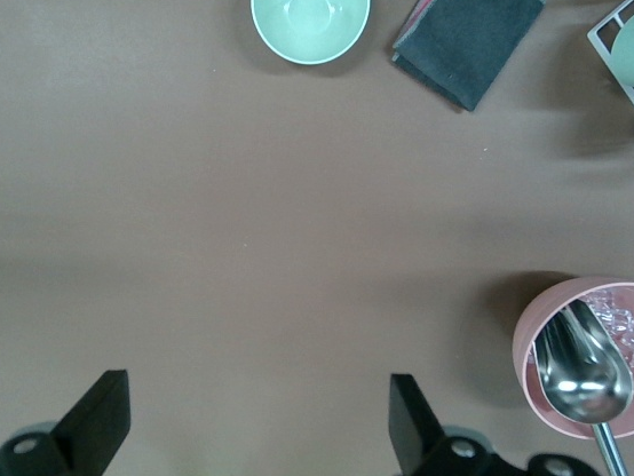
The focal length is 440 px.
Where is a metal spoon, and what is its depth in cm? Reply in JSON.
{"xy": [580, 373], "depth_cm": 52.0}
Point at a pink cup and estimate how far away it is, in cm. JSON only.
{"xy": [533, 331], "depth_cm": 48.5}
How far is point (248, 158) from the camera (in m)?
0.530
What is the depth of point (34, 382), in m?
0.604
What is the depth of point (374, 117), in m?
0.518
